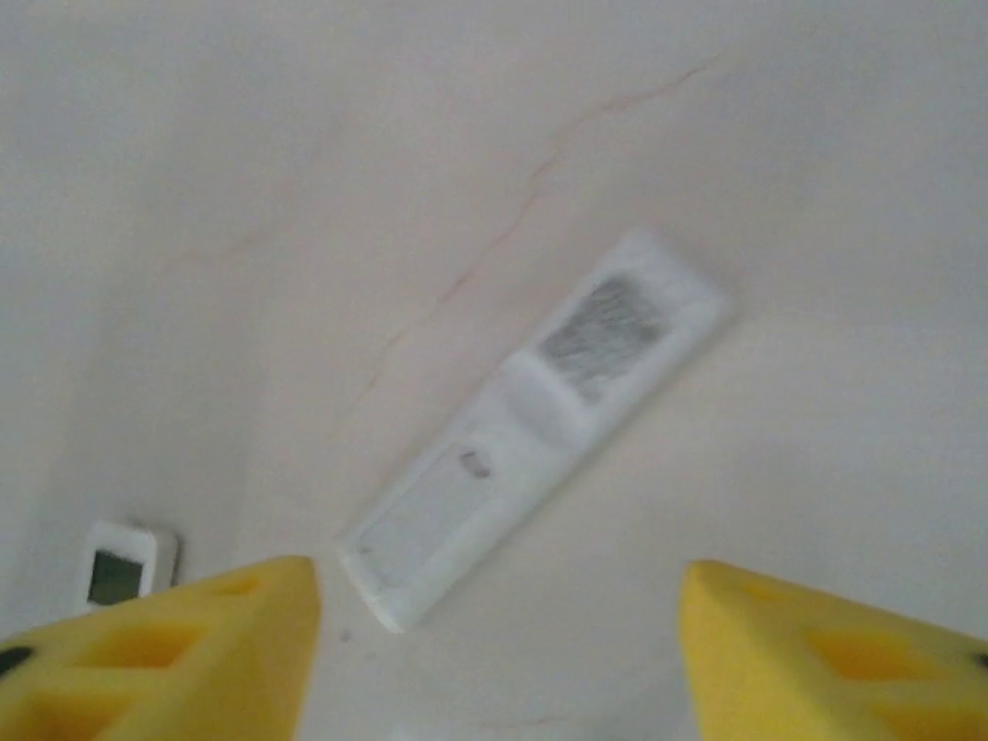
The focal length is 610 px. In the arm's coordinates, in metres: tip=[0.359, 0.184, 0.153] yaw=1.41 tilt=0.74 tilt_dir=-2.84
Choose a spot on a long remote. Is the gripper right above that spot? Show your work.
Long remote: at (531, 428)
Where the gripper would land: (643, 527)
Gap right in the image ≈ -0.043 m
Gap up in the image ≈ 0.038 m
Image right, in the arm's axes = (cos(yaw), sin(yaw)) = (cos(1.41), sin(1.41)) = (0.160, 0.987)
Image up, in the arm's axes = (-sin(yaw), cos(yaw)) = (-0.987, 0.160)
Move = gap right × image right + gap up × image up = -0.043 × (0.160, 0.987) + 0.038 × (-0.987, 0.160) = (-0.044, -0.036) m
Goal = tip + move = (0.359, 0.184) + (-0.044, -0.036) = (0.315, 0.148) m
Distance to move = √((-0.044)² + (-0.036)²) = 0.057 m
Lined up (within 0.02 m)? 0.057 ≥ 0.02, so no
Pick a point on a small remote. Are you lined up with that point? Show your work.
Small remote: at (121, 568)
Where the gripper would land: (643, 527)
Gap right in the image ≈ -0.258 m
Gap up in the image ≈ -0.028 m
Image right, in the arm's axes = (cos(yaw), sin(yaw)) = (cos(1.41), sin(1.41)) = (0.160, 0.987)
Image up, in the arm's axes = (-sin(yaw), cos(yaw)) = (-0.987, 0.160)
Move = gap right × image right + gap up × image up = -0.258 × (0.160, 0.987) + (-0.028) × (-0.987, 0.160) = (-0.014, -0.259) m
Goal = tip + move = (0.359, 0.184) + (-0.014, -0.259) = (0.345, -0.075) m
Distance to move = √((-0.014)² + (-0.259)²) = 0.259 m
Lined up (within 0.02 m)? 0.259 ≥ 0.02, so no
